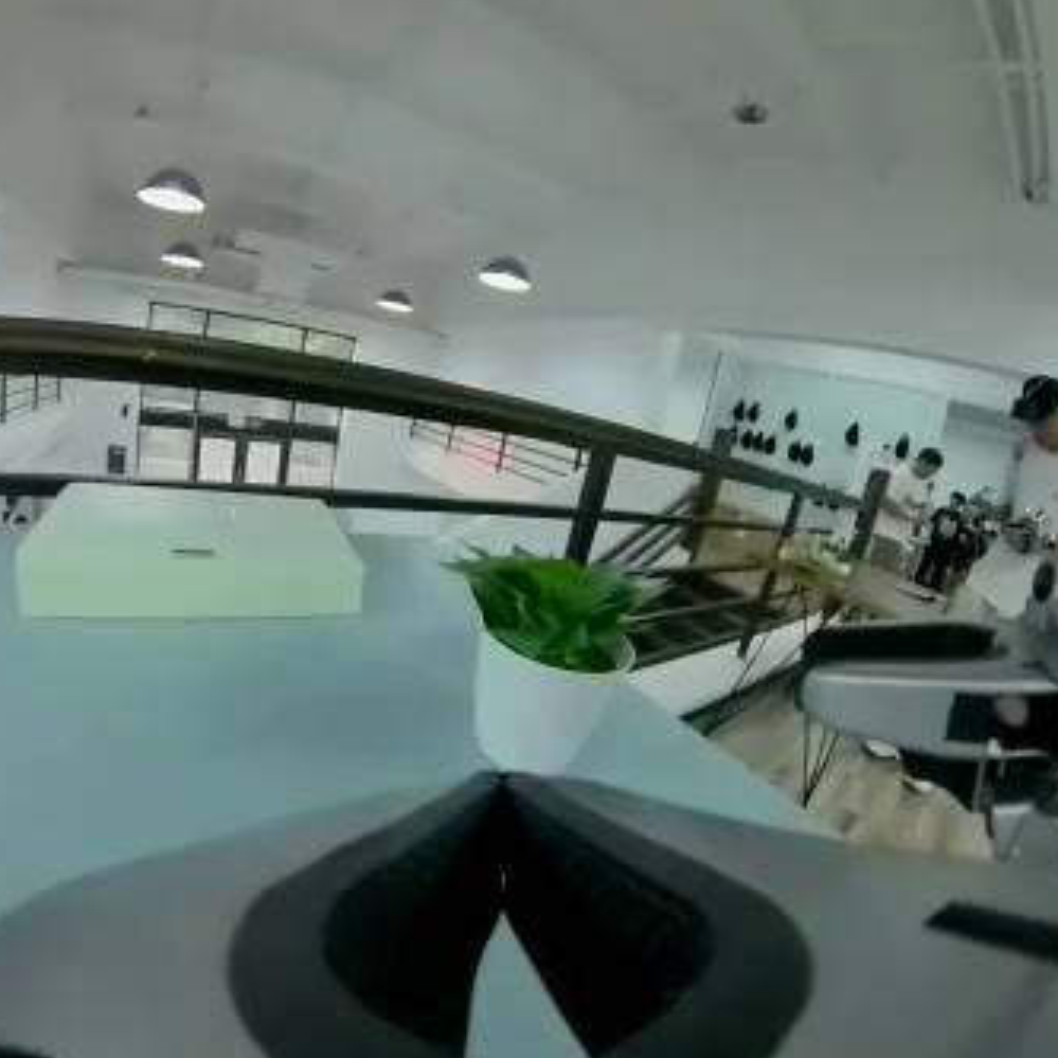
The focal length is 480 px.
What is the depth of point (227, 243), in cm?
515.1
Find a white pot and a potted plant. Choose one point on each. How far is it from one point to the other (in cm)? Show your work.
White pot: at (535, 716), depth ≈ 28.8 cm
Potted plant: at (557, 656), depth ≈ 29.4 cm
Difference across the image ≈ 4.0 cm
Depth difference = 29.4 - 28.8 = 0.6 cm
Total distance = sqrt(difference across the image^2 + depth difference^2) = sqrt(4.0^2 + 0.6^2) = 4.0 cm
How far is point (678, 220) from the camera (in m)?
3.884
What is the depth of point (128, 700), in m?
0.277
